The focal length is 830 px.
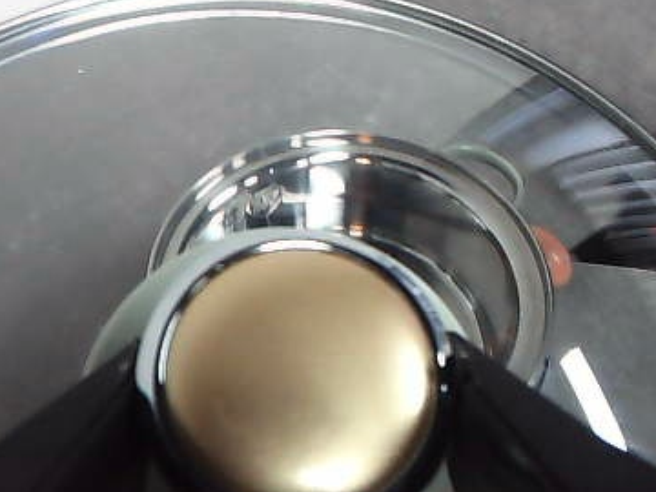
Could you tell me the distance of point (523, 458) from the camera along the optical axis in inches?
3.73

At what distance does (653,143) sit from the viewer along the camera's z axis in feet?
0.760

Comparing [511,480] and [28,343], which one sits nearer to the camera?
[511,480]

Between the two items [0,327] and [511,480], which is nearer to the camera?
[511,480]

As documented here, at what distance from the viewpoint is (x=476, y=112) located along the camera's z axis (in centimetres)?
26.3

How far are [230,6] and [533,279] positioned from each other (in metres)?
0.291

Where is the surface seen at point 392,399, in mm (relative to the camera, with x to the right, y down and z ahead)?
(8, 20, 107)

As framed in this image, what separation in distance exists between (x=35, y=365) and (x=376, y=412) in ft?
1.644

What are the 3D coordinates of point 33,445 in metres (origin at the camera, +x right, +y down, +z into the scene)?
(-0.033, 0.023, 0.094)

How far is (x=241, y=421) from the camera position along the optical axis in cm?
10.5

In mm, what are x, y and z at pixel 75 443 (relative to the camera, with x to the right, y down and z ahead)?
(-29, 22, 95)

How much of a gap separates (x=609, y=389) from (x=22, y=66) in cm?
49.5

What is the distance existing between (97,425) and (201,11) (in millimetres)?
185

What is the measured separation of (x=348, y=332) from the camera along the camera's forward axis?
11.0 centimetres

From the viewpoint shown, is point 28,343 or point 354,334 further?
point 28,343

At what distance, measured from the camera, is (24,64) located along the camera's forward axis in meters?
0.251

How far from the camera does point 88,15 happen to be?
0.249 meters

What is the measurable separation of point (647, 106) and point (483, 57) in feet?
1.916

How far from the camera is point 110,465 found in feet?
0.342

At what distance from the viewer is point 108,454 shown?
0.338 ft
